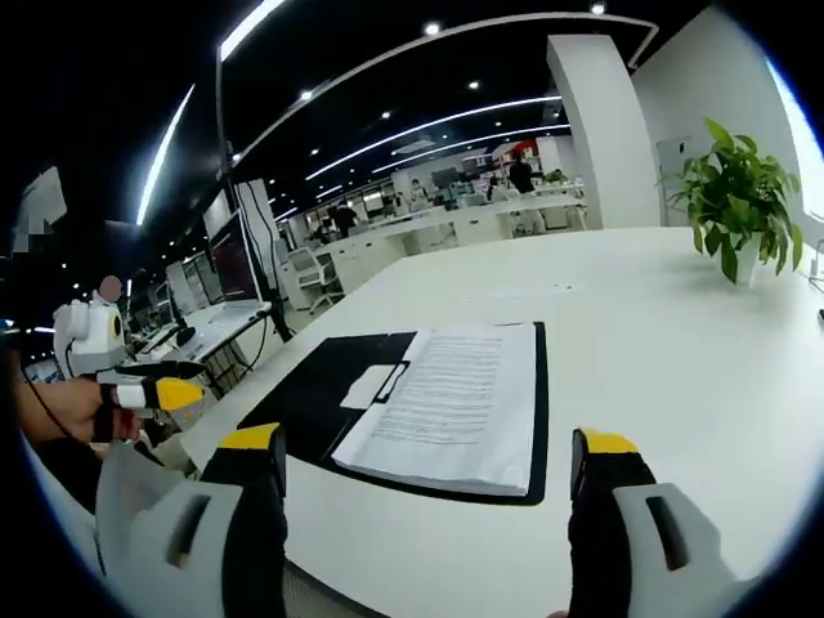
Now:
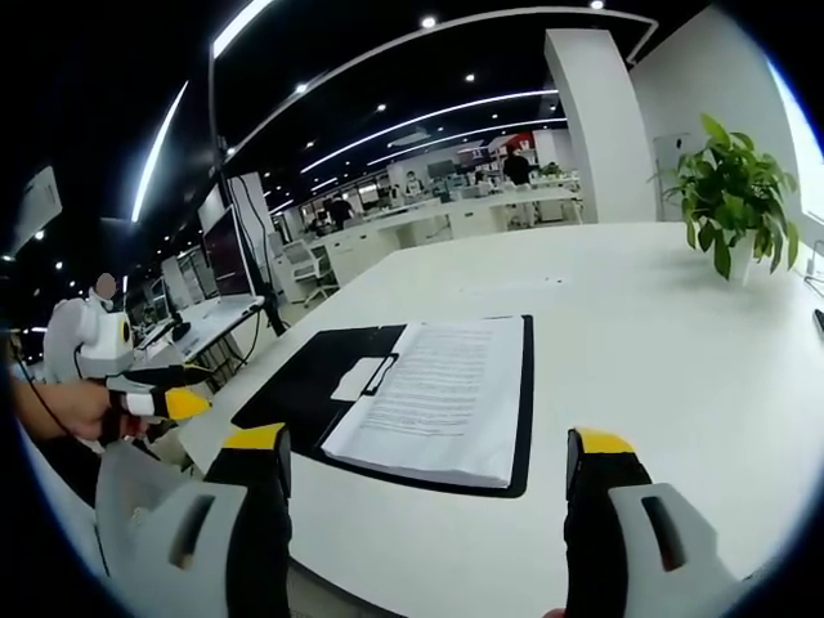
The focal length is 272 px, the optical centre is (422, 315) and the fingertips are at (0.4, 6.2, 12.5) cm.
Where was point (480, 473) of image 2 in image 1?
[498, 481]
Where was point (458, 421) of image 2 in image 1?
[474, 429]
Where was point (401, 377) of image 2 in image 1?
[412, 385]
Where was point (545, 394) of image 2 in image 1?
[560, 401]
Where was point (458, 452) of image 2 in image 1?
[475, 460]
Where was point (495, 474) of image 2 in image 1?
[512, 482]
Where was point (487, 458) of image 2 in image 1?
[505, 466]
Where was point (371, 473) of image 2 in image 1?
[384, 482]
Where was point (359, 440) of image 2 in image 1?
[372, 449]
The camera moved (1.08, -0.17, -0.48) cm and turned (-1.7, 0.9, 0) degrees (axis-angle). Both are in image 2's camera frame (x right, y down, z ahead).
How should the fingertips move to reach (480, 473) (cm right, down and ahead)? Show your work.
Match in image 1: (498, 481)
Lens distortion: too large to triangulate
Depth by eye ≈ 20.8 cm
Right of the camera ≈ 5.1 cm
Down from the camera ≈ 14.0 cm
From the fingertips = (right, down, depth) − fingertips = (5.1, 14.0, 20.8) − (0.4, 6.2, 12.5) = (4.7, 7.8, 8.3) cm
Would the fingertips close on that exact spot? no
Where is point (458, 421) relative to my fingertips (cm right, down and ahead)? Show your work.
Match in image 1: (474, 429)
Lens distortion: too large to triangulate
Depth by eye ≈ 27.7 cm
Right of the camera ≈ 3.9 cm
Down from the camera ≈ 11.5 cm
From the fingertips = (right, down, depth) − fingertips = (3.9, 11.5, 27.7) − (0.4, 6.2, 12.5) = (3.5, 5.3, 15.2) cm
Would the fingertips close on that exact spot? no
